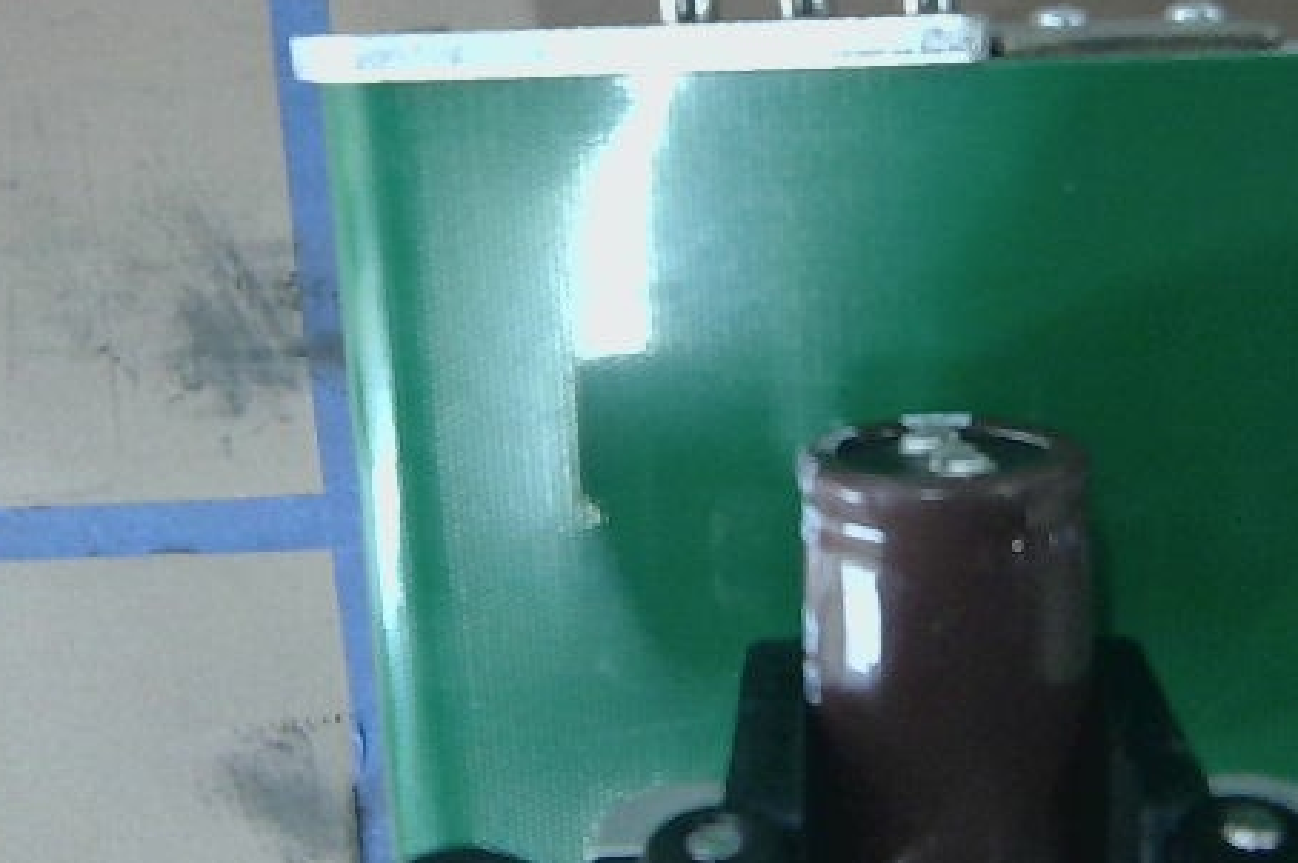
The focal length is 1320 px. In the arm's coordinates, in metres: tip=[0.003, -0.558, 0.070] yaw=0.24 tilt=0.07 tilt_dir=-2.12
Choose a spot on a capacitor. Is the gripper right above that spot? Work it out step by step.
Capacitor: at (942, 655)
Where the gripper would land: (939, 722)
Offset right in the image ≈ 0.000 m
Offset up in the image ≈ 0.022 m
Image right, in the arm's axes = (cos(yaw), sin(yaw)) = (cos(0.24), sin(0.24)) = (0.971, 0.238)
Image up, in the arm's axes = (-sin(yaw), cos(yaw)) = (-0.238, 0.971)
Move = offset right × image right + offset up × image up = 0.000 × (0.971, 0.238) + 0.022 × (-0.238, 0.971) = (-0.005, 0.021) m
Target = tip + move = (0.003, -0.558) + (-0.005, 0.021) = (-0.002, -0.537) m
Length of the move = √((-0.005)² + 0.021²) = 0.022 m
Lined up (within 0.02 m)? 0.022 ≥ 0.02, so no
